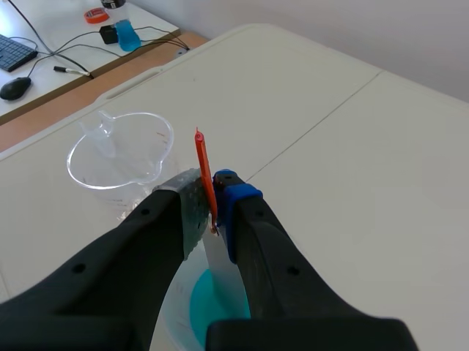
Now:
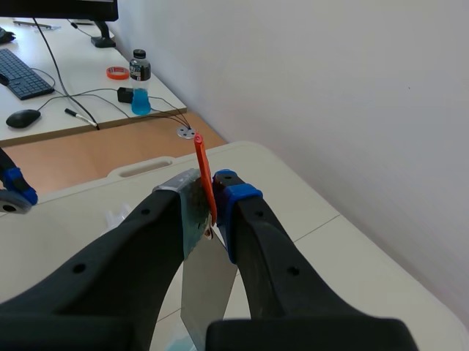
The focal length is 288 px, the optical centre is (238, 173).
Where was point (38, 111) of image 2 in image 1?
[28, 77]
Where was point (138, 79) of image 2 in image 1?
[113, 6]
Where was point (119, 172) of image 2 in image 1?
[107, 95]
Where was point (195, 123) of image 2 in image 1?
[193, 42]
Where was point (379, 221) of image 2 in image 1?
[437, 75]
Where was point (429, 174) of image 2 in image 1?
out of view
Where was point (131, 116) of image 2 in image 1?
[123, 55]
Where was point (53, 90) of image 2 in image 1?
[36, 52]
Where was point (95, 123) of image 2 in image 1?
[88, 73]
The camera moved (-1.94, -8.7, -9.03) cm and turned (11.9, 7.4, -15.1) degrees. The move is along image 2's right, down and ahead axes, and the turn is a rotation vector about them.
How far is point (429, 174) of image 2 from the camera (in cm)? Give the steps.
Match in image 1: out of view, so can't triangulate
Depth ≈ 54.2 cm
